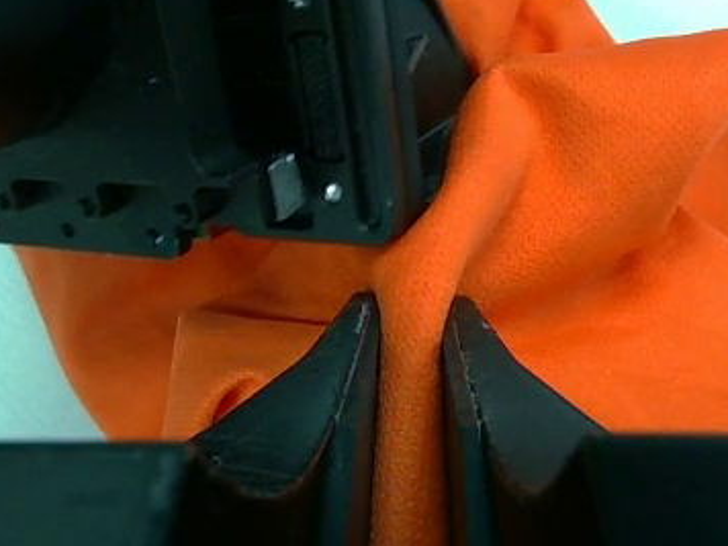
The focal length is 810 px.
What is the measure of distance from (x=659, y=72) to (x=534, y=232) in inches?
1.59

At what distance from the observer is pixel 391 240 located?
0.429 feet

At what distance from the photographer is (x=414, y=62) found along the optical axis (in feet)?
0.522

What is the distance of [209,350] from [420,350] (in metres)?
0.057

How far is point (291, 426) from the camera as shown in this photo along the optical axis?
0.284 feet

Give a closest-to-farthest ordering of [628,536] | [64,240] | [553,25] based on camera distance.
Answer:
1. [628,536]
2. [64,240]
3. [553,25]

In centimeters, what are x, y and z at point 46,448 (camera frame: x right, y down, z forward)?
(-1.3, 0.7, 3.6)

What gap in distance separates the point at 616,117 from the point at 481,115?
26 mm

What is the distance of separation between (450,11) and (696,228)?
0.079m

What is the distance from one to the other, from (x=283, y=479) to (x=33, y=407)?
0.174 metres

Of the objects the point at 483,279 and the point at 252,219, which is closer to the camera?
the point at 252,219

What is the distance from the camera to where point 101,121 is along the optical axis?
119mm

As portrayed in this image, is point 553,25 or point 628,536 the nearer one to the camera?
point 628,536

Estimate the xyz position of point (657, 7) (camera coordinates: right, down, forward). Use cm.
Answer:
(9.1, -8.2, 23.7)

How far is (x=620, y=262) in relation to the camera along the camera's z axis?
0.588 feet

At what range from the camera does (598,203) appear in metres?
0.156

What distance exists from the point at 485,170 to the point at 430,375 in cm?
4.0

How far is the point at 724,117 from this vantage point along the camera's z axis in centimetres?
15.5

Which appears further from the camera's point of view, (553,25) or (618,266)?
(553,25)

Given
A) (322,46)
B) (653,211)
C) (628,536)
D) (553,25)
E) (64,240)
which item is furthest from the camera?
(553,25)

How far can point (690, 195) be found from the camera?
21.1cm

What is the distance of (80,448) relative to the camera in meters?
0.035

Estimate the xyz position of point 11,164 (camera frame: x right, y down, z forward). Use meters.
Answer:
(-0.057, -0.018, 0.133)
